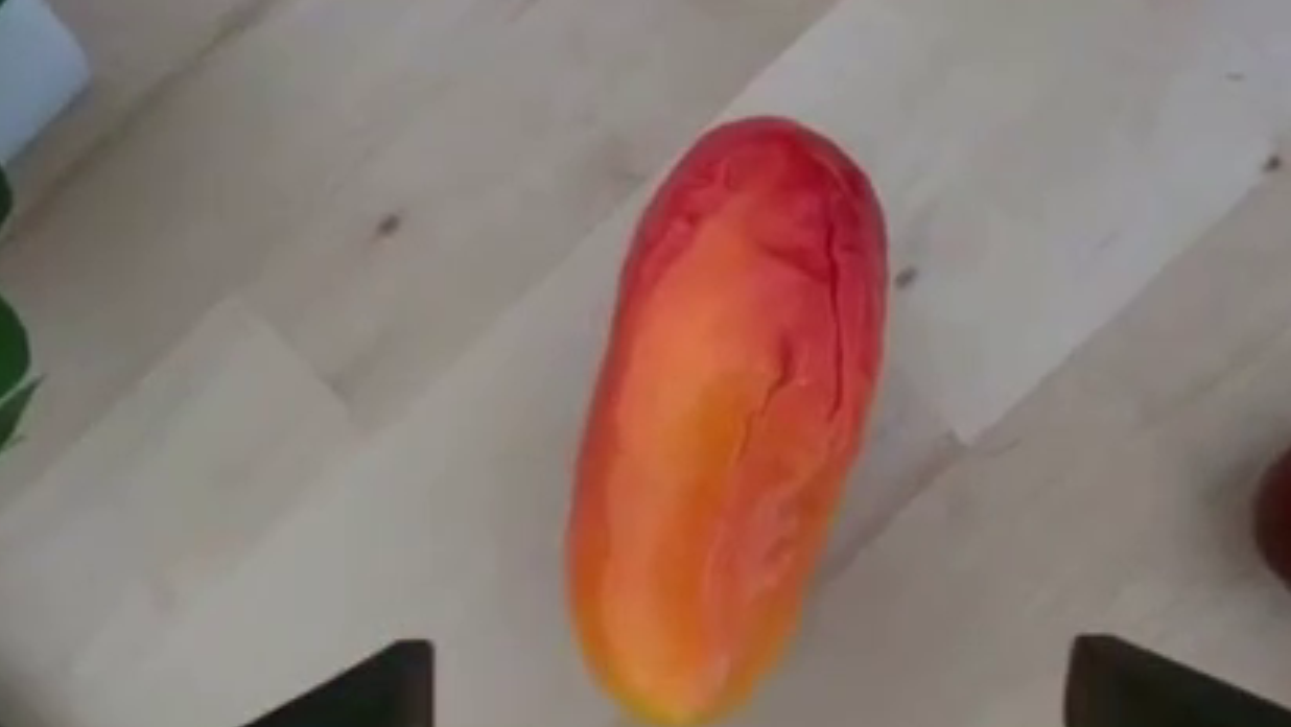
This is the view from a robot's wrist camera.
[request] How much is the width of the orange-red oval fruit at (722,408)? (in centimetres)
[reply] ~5 centimetres.
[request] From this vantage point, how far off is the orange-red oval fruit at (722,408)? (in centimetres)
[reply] ~18 centimetres.
